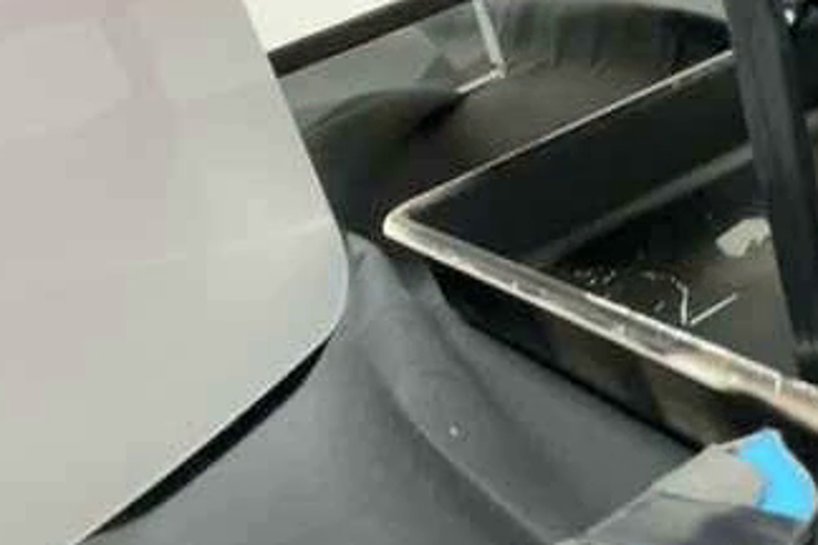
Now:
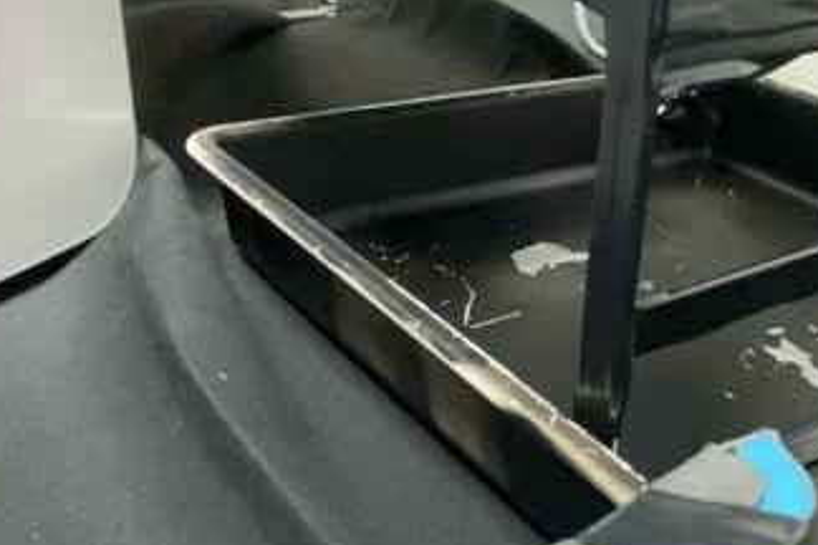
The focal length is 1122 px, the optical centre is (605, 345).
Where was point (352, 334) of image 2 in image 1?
[573, 361]
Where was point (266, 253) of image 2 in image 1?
[478, 308]
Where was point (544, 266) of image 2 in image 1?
[752, 242]
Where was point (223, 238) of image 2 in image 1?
[440, 307]
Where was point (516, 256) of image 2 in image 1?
[721, 240]
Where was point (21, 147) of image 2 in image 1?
[240, 273]
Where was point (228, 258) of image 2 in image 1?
[447, 323]
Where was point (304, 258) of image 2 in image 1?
[506, 299]
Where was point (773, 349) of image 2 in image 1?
out of view
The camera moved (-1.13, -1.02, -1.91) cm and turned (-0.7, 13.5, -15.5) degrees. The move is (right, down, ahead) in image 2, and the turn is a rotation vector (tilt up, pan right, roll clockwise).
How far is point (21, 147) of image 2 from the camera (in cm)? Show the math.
Same point in image 1: (240, 273)
Lens distortion: too large to triangulate
Depth by eye ≈ 36.7 cm
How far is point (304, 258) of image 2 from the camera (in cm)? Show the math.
Same point in image 1: (506, 299)
Lens distortion: small
With the camera's turn undone = (506, 299) rotated by (0.7, -13.5, 15.5) degrees = (251, 220)
Disparity in x = 251 − 304 = -53 px
Pixels from centre = 251 − 605 = -354 px
Depth = (focal length × move right − pixels from centre × move ahead) ÷ disparity = (1122 × (-1.13) − (-354) × (-1.91)) ÷ (-53) = (-1267.86 − 676.14) ÷ (-53) = -1944 ÷ (-53) = 36.7 cm
